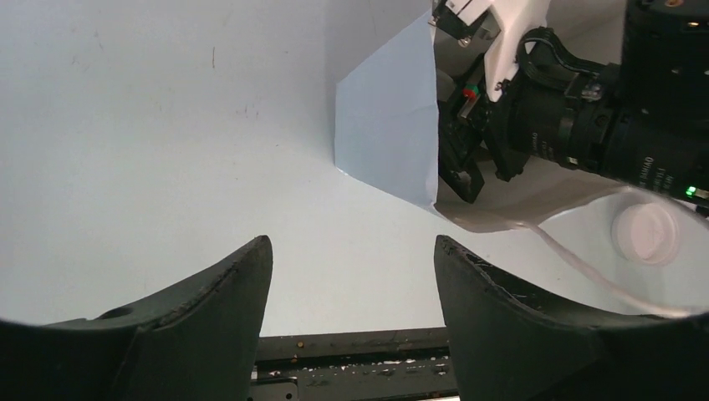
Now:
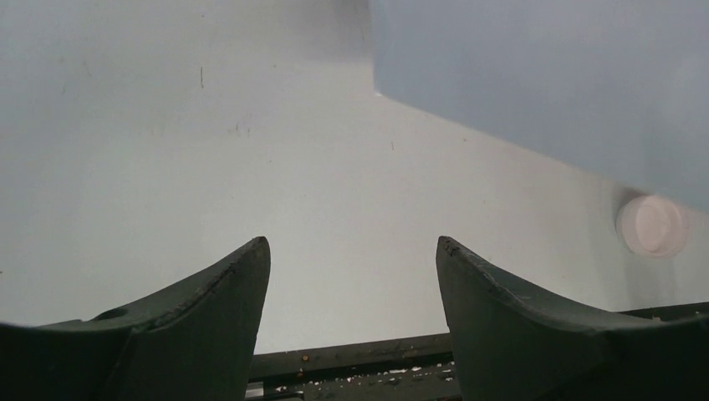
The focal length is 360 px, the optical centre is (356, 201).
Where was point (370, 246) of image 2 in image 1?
[371, 236]
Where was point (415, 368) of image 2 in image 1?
[409, 361]
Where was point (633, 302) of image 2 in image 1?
[623, 304]
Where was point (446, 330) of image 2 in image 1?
[442, 325]
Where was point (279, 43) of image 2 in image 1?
[292, 29]
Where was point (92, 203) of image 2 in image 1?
[94, 175]
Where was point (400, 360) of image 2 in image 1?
[394, 352]
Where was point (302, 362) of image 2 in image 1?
[296, 348]
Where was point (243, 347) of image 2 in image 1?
on the gripper
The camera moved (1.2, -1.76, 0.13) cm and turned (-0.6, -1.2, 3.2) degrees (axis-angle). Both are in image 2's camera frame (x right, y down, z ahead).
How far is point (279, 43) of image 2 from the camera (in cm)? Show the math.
Same point in image 1: (292, 29)
Lens distortion: small
Corrected for the turn = (292, 29) rotated by (0.6, 1.2, -3.2) degrees = (290, 29)
Shift in y = 29 − 43 = -14 px
Pixels from centre = 29 − 201 = -172 px
Depth = (focal length × move down − pixels from centre × move ahead) ÷ shift = (360 × (-1.76) − (-172) × 0.13) ÷ (-14) = (-633.6 − (-22.36)) ÷ (-14) = -611.24 ÷ (-14) = 43.7 cm
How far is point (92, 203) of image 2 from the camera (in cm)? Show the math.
Same point in image 1: (94, 175)
Lens distortion: small
Corrected for the turn = (94, 175) rotated by (0.6, 1.2, -3.2) degrees = (104, 186)
Shift in y = 186 − 203 = -17 px
Pixels from centre = 186 − 201 = -15 px
Depth = (focal length × move down − pixels from centre × move ahead) ÷ shift = (360 × (-1.76) − (-15) × 0.13) ÷ (-17) = (-633.6 − (-1.95)) ÷ (-17) = -631.65 ÷ (-17) = 37.2 cm
